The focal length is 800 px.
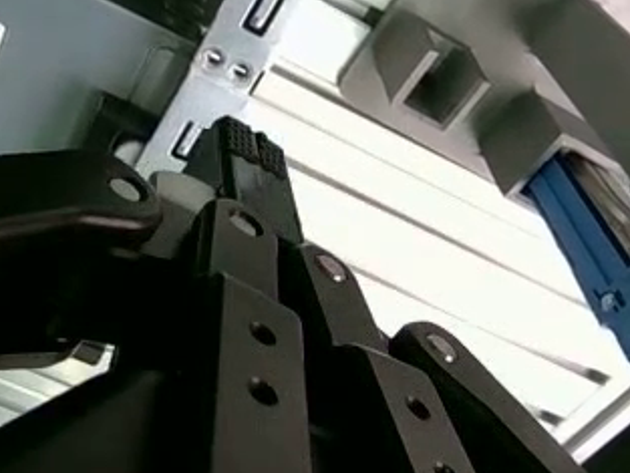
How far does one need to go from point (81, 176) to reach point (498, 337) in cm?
39.3

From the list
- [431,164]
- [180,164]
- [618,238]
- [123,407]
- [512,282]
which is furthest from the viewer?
[512,282]

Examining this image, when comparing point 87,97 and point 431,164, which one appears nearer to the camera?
point 87,97

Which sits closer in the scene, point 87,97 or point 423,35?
point 87,97

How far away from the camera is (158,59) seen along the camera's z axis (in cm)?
19.7

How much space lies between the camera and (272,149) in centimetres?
16.2

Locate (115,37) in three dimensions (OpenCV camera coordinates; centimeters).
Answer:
(-5.0, -5.0, 19.3)

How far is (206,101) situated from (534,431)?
0.11 m

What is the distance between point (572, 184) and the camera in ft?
1.12

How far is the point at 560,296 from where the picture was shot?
0.46m

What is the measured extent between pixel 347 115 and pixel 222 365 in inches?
12.22

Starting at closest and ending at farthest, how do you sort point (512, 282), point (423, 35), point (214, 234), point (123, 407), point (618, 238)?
point (123, 407) → point (214, 234) → point (618, 238) → point (423, 35) → point (512, 282)

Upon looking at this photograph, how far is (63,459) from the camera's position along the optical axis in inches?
2.83

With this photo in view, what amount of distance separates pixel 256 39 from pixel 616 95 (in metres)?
0.17

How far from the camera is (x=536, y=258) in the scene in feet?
1.45

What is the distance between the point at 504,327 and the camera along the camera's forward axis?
0.47m

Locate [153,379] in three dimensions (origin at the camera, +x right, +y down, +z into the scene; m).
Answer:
(-0.018, 0.016, 0.089)

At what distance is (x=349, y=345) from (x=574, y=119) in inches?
11.38

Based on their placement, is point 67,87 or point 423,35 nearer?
point 67,87

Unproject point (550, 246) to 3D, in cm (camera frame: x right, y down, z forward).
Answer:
(12.0, 0.5, 43.9)

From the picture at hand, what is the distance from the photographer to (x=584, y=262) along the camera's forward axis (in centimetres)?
31.2

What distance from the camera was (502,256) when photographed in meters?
0.44

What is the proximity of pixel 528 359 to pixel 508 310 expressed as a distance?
40 millimetres
